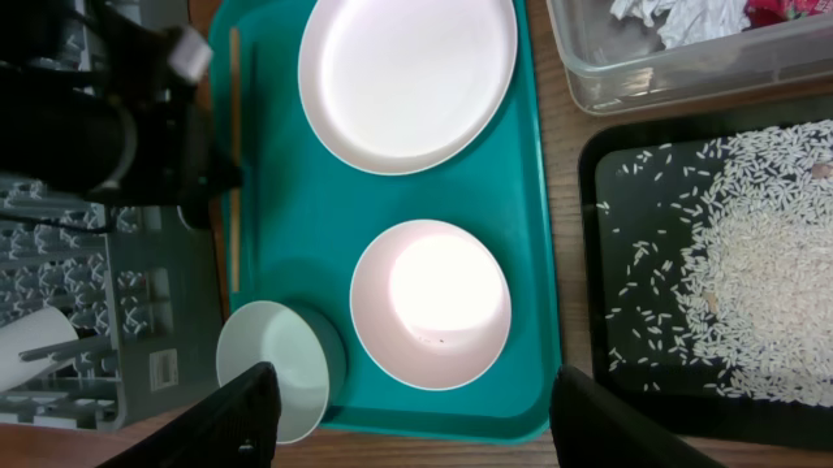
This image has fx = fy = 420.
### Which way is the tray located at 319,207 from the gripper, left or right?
Left

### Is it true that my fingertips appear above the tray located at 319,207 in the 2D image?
No

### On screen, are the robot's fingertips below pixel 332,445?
No

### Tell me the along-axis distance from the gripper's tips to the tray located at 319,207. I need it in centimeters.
Around 28.7 cm

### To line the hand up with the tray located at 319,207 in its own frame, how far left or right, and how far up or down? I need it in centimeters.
8.7 cm left, 6.8 cm down

